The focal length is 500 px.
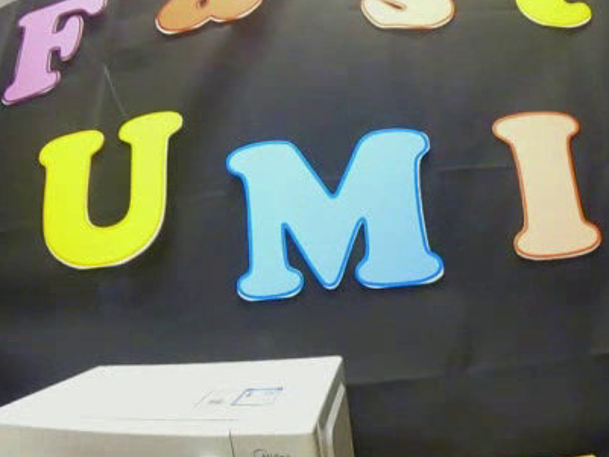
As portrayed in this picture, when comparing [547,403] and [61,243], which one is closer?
[547,403]

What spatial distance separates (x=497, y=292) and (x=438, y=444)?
31.6cm

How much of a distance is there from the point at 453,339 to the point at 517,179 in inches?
13.20

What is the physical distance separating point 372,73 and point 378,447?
0.762 m

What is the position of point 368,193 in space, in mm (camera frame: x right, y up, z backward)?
(107, 69, -826)

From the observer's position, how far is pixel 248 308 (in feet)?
2.704

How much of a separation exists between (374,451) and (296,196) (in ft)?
1.704

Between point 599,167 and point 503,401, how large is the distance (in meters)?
0.510

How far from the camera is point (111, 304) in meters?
0.860

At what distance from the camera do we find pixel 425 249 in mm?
794

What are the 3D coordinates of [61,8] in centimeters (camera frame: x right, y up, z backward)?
(-61.5, 63.9, -98.8)

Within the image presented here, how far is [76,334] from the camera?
33.96 inches

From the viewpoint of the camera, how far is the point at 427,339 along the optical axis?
768 mm

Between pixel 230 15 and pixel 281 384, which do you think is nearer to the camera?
pixel 281 384

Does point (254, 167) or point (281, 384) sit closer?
point (281, 384)

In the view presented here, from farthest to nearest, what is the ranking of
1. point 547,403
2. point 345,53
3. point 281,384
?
point 345,53 → point 547,403 → point 281,384

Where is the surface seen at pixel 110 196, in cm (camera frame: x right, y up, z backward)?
(-37.6, 8.0, -89.2)

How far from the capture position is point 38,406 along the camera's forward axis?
0.518 meters

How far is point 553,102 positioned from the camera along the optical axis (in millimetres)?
798

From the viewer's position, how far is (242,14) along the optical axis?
0.923 meters

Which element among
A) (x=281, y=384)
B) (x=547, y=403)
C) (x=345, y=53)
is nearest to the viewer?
(x=281, y=384)

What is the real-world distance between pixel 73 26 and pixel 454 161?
92.3cm

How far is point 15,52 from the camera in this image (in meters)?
0.986
